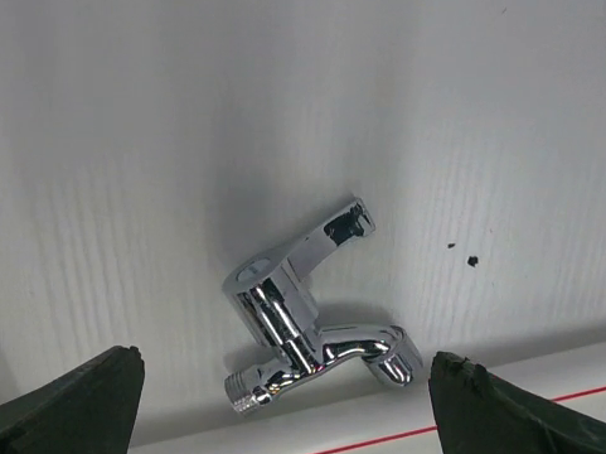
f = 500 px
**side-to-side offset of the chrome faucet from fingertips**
The sideways correction needed to align the end effector with the chrome faucet is 0.3 inches left.

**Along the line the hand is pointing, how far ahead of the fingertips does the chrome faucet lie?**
Along the tool axis, the chrome faucet sits beyond the tool tip by 1.7 inches.

